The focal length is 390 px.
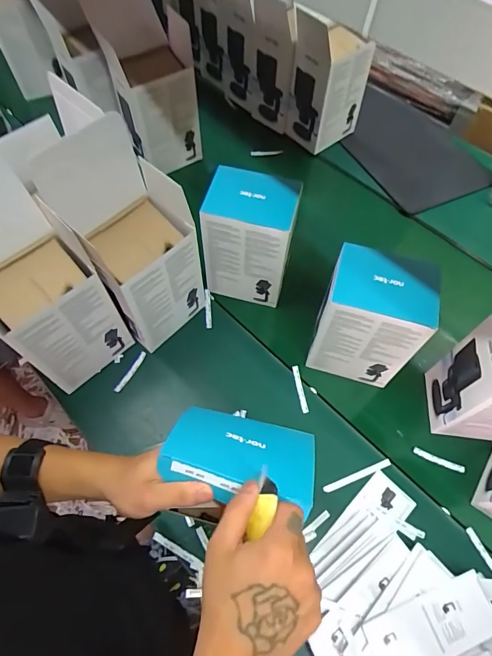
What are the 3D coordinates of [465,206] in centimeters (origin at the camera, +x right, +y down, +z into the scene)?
(56.8, -31.3, 101.4)

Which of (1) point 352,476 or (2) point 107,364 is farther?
(2) point 107,364

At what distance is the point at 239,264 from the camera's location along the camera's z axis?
28.33 inches

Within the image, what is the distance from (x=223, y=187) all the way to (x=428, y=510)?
62.3 cm

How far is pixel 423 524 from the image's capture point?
0.619 meters

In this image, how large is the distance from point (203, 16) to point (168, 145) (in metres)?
0.401

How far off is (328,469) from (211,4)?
3.611ft

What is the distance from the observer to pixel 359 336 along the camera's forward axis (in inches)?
23.85

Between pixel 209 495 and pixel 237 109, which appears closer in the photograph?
pixel 209 495

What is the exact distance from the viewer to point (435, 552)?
59.4cm

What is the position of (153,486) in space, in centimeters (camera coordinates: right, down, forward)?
(-8.4, 14.3, 35.3)

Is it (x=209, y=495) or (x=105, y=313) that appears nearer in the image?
(x=209, y=495)

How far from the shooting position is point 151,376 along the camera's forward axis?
739 mm

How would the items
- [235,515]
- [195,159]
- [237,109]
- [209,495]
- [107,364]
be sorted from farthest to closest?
[237,109], [195,159], [107,364], [209,495], [235,515]

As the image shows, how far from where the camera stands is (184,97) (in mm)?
860

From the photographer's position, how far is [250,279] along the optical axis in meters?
0.753

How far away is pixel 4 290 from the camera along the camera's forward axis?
21.46 inches

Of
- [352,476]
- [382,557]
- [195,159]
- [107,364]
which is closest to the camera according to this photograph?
[382,557]

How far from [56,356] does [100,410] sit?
0.500 ft

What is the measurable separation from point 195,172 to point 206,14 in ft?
1.331

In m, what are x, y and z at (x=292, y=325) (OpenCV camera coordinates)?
(0.095, -0.006, 0.795)

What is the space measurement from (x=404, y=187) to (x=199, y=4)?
28.52 inches

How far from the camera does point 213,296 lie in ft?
2.699
